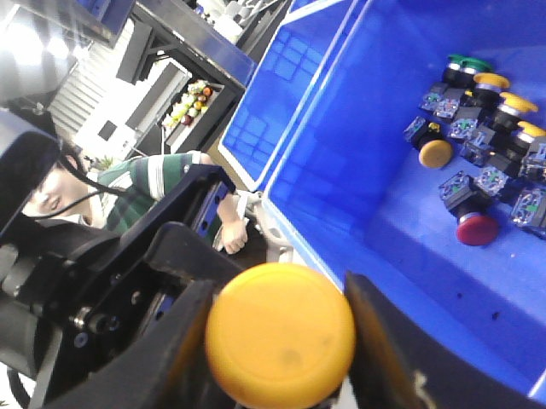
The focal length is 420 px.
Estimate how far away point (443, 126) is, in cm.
53.4
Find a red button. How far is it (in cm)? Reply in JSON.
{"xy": [479, 230], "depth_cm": 41.0}
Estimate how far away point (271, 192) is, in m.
0.552
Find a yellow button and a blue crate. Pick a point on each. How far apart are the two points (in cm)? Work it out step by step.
Yellow button: at (279, 338), depth: about 9.7 cm
Blue crate: at (351, 195), depth: about 58.2 cm
Offset in the image plane: about 11.6 cm
Depth offset = 58.2 - 9.7 = 48.5 cm
Straight-line distance = sqrt(offset in the image plane^2 + depth offset^2) = sqrt(11.6^2 + 48.5^2) = 49.9 cm
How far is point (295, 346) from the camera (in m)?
0.097
